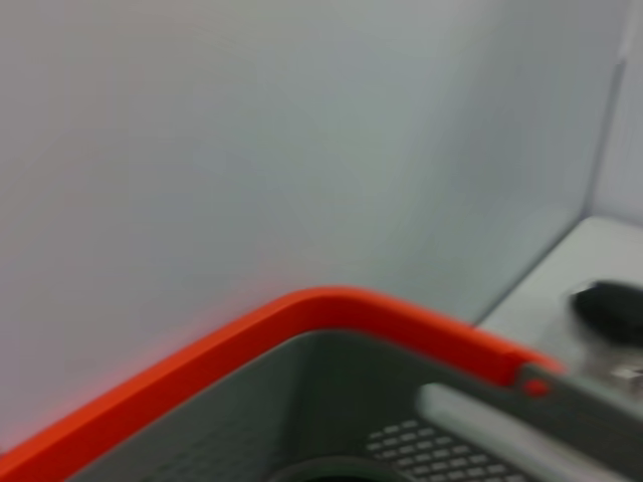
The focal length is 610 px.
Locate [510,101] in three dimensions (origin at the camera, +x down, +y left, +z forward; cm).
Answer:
(-11.7, -16.0, 50.4)

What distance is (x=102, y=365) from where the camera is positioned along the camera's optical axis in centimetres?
26.0

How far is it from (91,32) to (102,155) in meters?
0.04

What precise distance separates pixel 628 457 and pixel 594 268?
0.47 metres

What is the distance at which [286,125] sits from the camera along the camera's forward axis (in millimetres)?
299

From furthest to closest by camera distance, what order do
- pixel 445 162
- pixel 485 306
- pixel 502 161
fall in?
pixel 485 306 → pixel 502 161 → pixel 445 162

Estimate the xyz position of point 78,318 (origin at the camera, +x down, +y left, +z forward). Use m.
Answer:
(0.029, 0.093, 0.244)

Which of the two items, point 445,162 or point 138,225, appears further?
point 445,162

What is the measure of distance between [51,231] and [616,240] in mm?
701

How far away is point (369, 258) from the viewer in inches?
15.76

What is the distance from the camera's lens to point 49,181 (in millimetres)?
216

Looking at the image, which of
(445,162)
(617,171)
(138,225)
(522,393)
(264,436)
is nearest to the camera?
(138,225)

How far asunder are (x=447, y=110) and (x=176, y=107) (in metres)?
0.23

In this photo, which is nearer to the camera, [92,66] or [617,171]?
[92,66]

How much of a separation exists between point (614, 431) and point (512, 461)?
0.202 feet

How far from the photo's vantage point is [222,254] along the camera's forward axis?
292 mm

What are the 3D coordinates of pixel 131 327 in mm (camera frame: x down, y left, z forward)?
(36, 79, 265)

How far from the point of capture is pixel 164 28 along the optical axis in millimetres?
230

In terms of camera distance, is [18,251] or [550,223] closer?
[18,251]

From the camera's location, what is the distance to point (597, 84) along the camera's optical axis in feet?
2.18

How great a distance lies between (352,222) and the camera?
1.218ft

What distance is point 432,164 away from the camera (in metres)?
0.43

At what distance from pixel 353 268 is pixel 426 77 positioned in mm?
129
